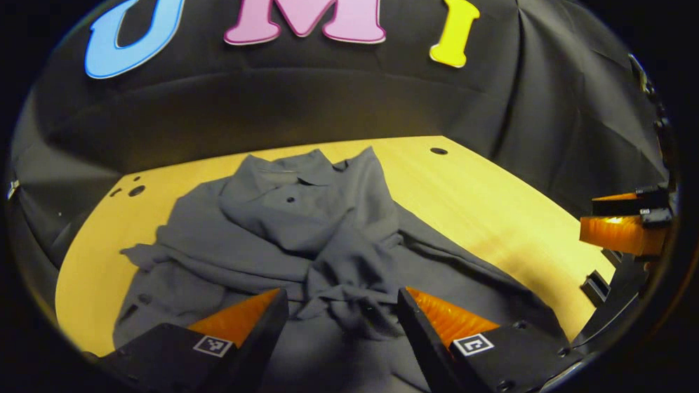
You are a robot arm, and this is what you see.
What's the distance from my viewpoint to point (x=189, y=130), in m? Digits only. 0.437
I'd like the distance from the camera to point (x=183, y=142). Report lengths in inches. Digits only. 18.0
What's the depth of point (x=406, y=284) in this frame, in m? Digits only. 0.227
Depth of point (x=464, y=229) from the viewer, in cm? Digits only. 33.3
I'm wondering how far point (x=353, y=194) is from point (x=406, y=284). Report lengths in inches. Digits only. 6.9
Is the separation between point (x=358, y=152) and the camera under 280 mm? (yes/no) No.
